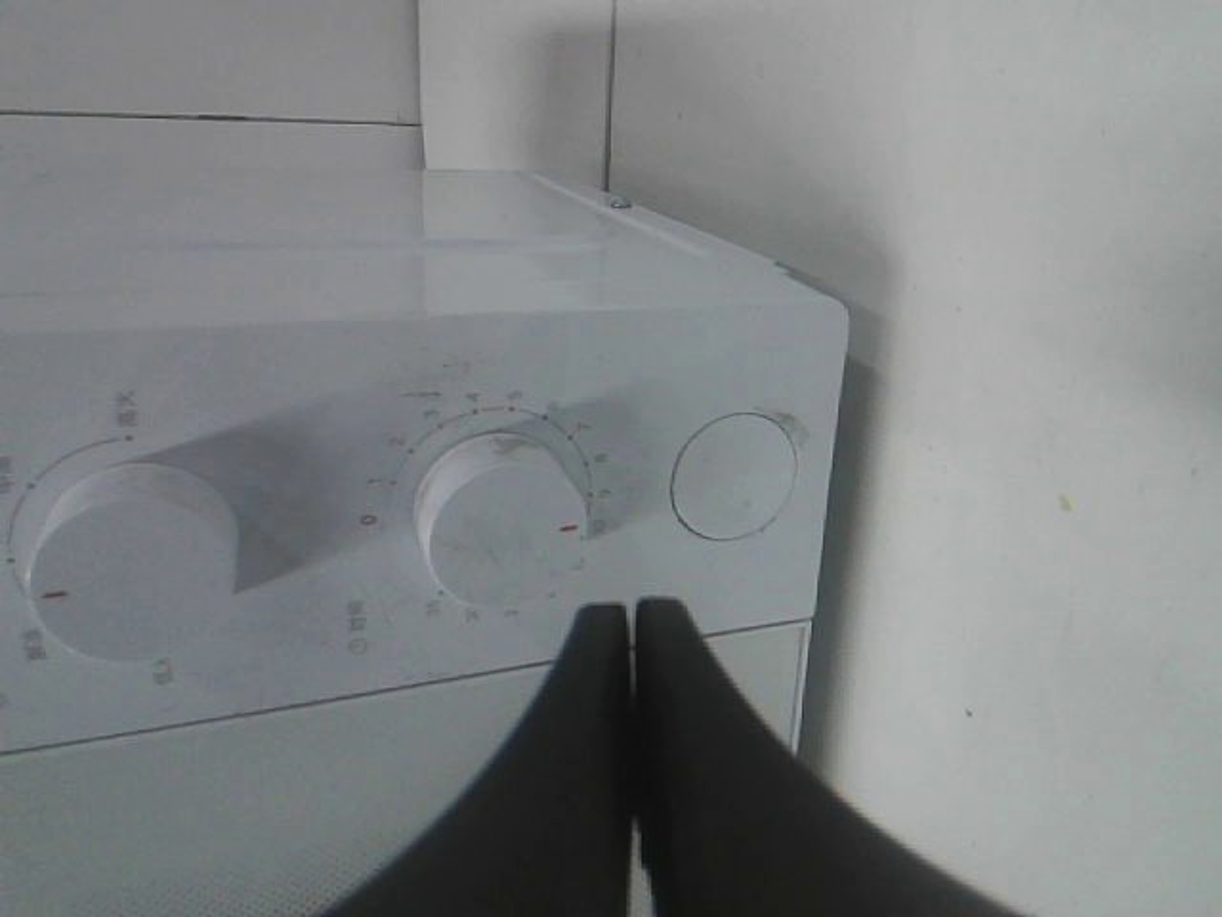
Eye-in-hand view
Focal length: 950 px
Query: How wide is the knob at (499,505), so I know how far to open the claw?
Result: 0.037 meters
